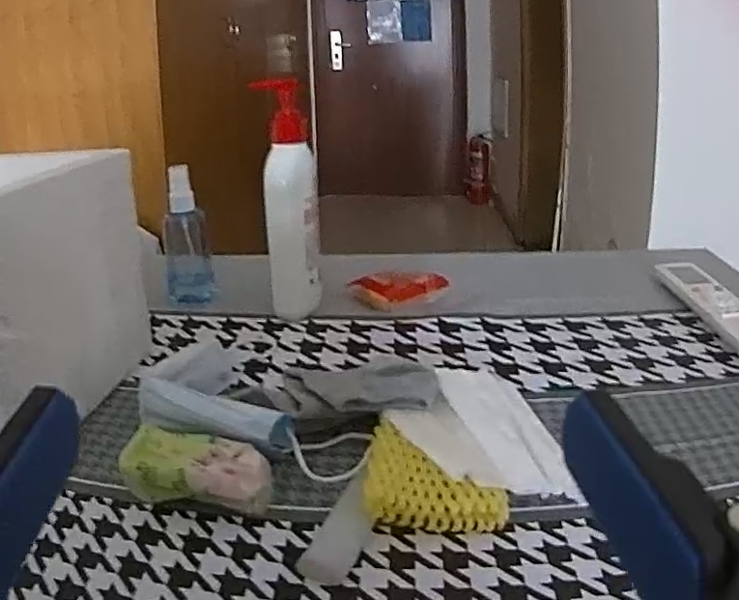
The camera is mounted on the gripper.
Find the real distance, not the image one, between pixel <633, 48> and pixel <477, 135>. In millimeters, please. 2409 mm
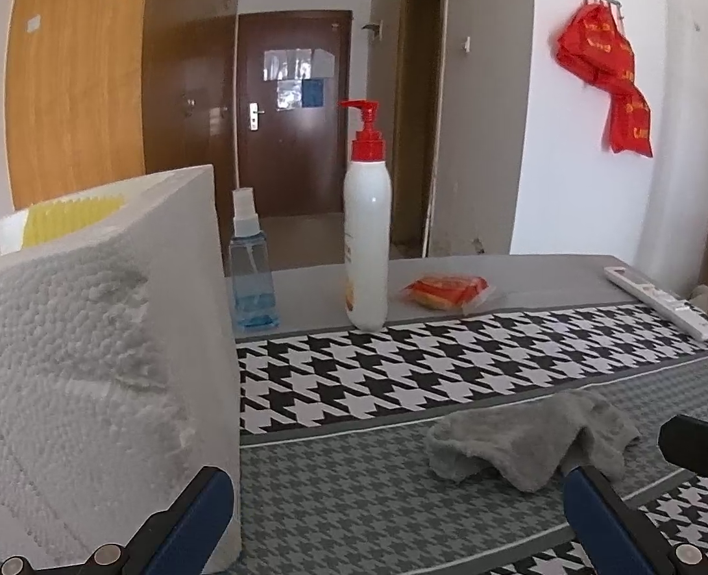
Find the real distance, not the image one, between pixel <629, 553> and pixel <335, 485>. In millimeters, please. 174 mm
